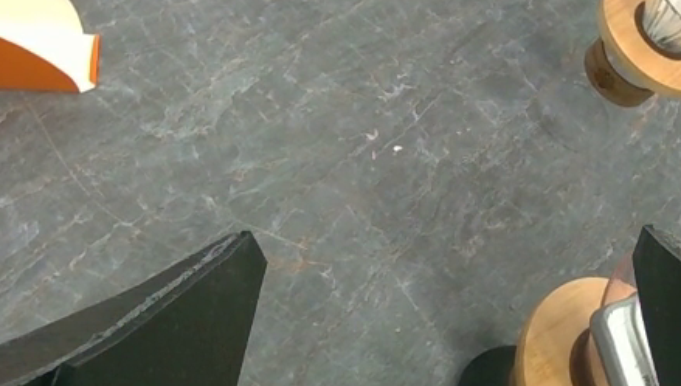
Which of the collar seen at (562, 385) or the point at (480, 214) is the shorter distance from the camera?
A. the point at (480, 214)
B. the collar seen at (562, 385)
B
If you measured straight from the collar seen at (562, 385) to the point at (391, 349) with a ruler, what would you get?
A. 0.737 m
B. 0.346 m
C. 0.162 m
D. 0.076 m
C
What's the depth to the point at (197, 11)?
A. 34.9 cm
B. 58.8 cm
B
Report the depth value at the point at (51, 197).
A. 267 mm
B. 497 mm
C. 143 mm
B
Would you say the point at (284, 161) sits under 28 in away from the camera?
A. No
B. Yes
B
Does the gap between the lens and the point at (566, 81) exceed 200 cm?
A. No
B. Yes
A
